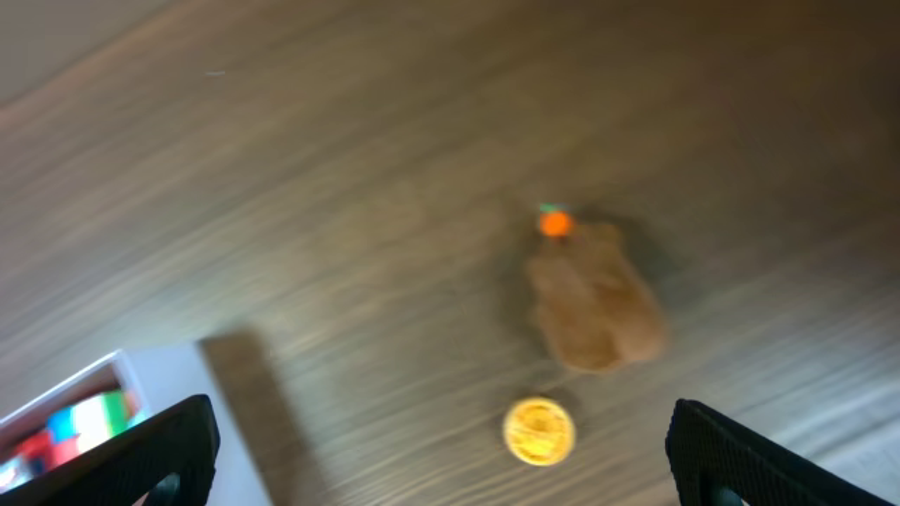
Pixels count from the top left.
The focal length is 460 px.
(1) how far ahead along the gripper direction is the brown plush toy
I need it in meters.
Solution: About 0.185 m.
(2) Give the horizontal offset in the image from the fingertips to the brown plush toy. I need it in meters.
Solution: About 0.099 m to the right, I think.
